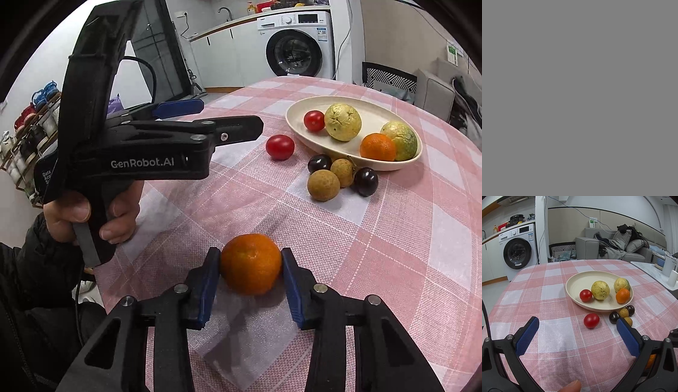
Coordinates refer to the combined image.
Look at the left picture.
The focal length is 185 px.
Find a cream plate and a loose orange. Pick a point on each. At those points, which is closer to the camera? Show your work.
Cream plate: pixel (372, 110), depth: about 23.2 cm
Loose orange: pixel (251, 264), depth: about 10.1 cm
Comparison: 10.1 < 23.2
Answer: loose orange
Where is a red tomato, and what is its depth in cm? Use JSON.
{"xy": [314, 120], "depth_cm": 20.8}
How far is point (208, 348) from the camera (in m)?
0.10
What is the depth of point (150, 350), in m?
0.10
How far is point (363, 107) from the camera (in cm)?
24.1
